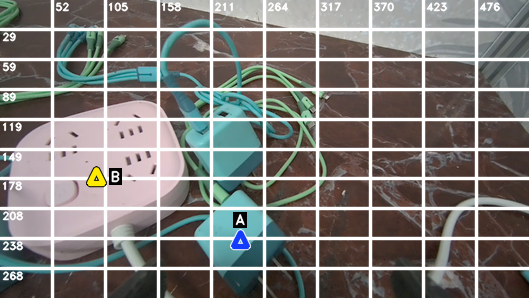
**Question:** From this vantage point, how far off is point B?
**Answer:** Around 14.8 cm.

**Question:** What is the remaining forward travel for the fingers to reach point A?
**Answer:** Around 3.6 cm.

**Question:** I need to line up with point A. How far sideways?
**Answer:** Left: 2.0 cm.

